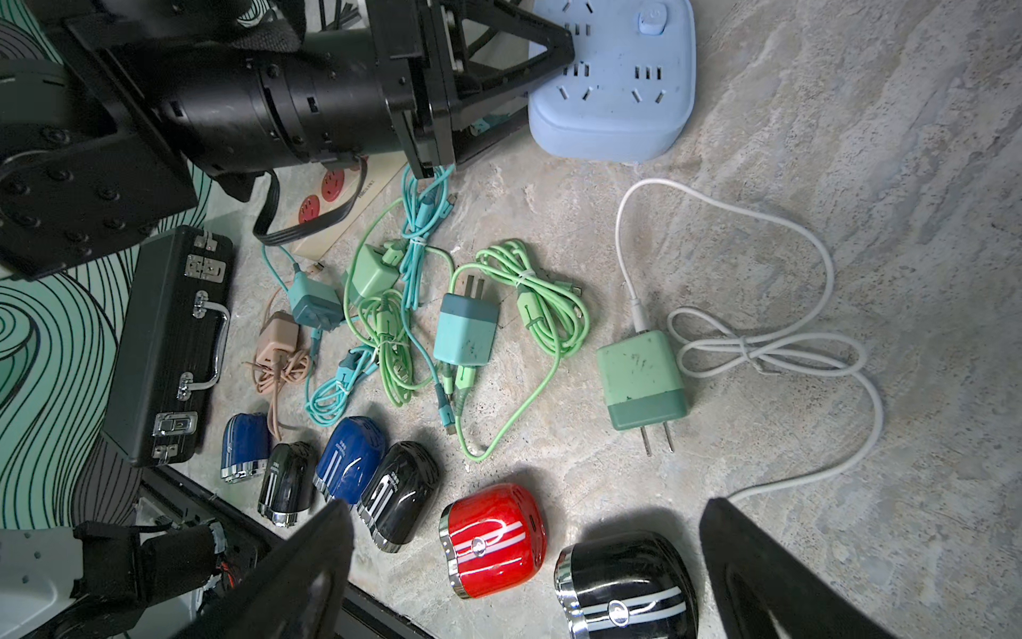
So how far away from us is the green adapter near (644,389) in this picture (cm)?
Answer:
About 19.9 centimeters.
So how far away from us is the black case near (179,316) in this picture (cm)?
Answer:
About 47.7 centimeters.
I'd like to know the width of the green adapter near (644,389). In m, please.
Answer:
About 0.042 meters.
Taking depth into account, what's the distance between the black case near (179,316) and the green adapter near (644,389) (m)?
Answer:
About 0.594 meters.
